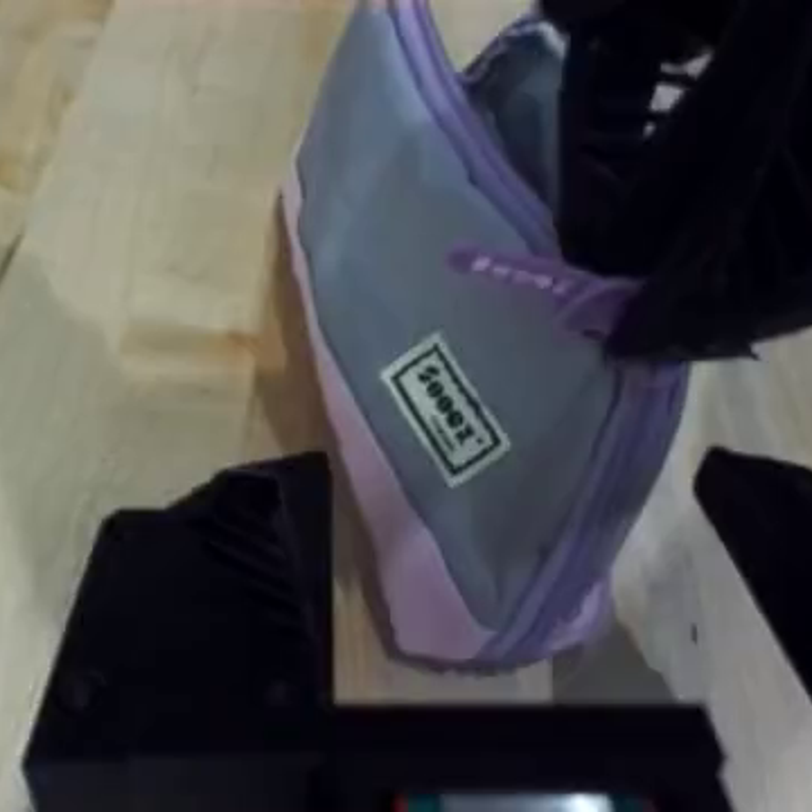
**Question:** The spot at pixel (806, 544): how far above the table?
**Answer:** Its height is 4.7 inches.

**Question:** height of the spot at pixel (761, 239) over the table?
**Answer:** It's 5.9 inches up.

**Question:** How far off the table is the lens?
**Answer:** It's 8.8 inches up.

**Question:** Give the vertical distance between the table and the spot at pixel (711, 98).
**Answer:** Its height is 6.3 inches.

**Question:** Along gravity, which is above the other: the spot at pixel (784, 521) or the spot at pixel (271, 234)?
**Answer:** It's the spot at pixel (784, 521).

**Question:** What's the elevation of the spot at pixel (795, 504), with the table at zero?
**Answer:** It's 4.6 inches up.

